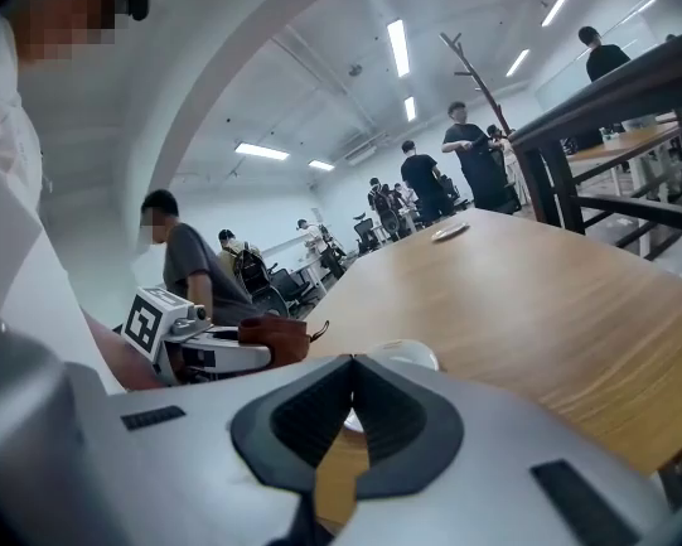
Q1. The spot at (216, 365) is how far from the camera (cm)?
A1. approximately 17.9 cm

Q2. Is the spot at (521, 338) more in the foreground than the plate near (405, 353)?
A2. yes

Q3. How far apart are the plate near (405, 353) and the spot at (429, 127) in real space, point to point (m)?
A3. approximately 6.472 m

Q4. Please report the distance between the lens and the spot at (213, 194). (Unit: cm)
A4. approximately 341.3 cm

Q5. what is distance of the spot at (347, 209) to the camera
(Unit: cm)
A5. approximately 550.4 cm

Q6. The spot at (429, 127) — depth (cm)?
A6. approximately 438.8 cm

